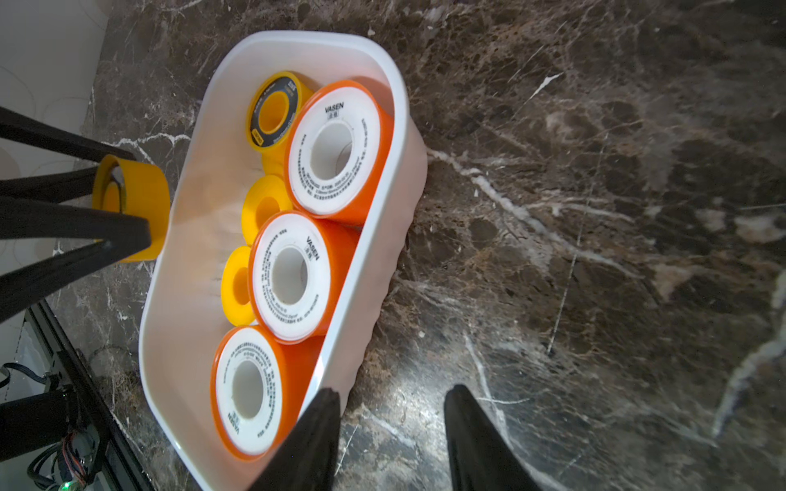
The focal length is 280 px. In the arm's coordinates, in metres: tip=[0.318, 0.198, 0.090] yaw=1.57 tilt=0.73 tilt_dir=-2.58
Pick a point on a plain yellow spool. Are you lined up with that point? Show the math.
Plain yellow spool: at (268, 200)
Going straight down, the gripper lands at: (450, 351)
Offset right in the image ~ -0.134 m
Offset up in the image ~ 0.097 m
Image right, in the arm's axes = (cos(yaw), sin(yaw)) = (cos(1.57), sin(1.57)) = (0.001, 1.000)
Image up, in the arm's axes = (-sin(yaw), cos(yaw)) = (-1.000, 0.001)
Move = offset right * image right + offset up * image up = -0.134 * (0.001, 1.000) + 0.097 * (-1.000, 0.001) = (-0.097, -0.134) m
Target = tip + move = (0.318, 0.198) + (-0.097, -0.134) = (0.221, 0.064) m
Length of the move = sqrt((-0.097)**2 + (-0.134)**2) = 0.165 m
Lined up (within 0.02 m)? 0.165 >= 0.02, so no
